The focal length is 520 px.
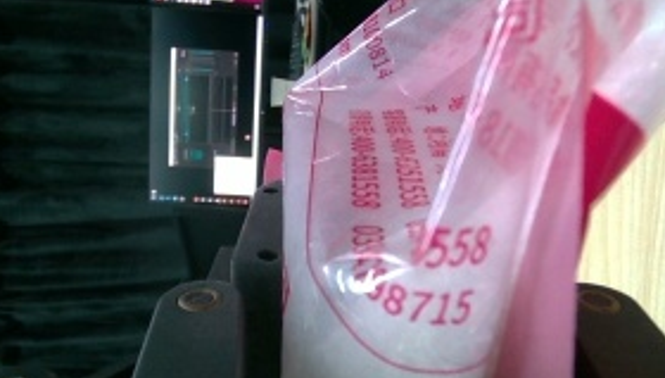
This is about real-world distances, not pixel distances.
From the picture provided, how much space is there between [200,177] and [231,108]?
279mm

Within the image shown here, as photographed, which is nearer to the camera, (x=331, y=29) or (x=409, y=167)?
(x=409, y=167)

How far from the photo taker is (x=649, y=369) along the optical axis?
6.3cm

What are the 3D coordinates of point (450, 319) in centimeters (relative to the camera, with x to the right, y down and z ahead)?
(1.4, 1.6, 6.2)

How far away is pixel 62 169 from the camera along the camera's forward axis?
209.5cm

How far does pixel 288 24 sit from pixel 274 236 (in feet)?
6.090

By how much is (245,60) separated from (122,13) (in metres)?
0.571

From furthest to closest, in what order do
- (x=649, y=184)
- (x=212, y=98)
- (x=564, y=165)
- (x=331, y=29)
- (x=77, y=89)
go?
1. (x=77, y=89)
2. (x=212, y=98)
3. (x=331, y=29)
4. (x=649, y=184)
5. (x=564, y=165)

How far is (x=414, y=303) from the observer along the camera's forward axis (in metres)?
0.063

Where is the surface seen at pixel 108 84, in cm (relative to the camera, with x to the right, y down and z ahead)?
(-88.8, -41.2, 205.4)

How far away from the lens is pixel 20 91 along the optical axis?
2.051 metres

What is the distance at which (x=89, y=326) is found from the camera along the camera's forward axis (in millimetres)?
2174

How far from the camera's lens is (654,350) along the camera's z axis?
0.067 meters

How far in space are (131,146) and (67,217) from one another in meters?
0.409

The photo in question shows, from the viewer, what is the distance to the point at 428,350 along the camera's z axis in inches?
2.48

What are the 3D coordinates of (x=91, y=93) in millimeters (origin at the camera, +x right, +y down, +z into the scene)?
(-958, -376, 2060)

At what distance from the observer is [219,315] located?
0.074 m

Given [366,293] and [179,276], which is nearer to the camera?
[366,293]

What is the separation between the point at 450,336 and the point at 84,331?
245.1 cm

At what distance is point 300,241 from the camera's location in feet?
0.238

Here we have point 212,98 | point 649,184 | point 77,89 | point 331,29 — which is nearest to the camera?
point 649,184

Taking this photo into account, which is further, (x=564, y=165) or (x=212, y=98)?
(x=212, y=98)
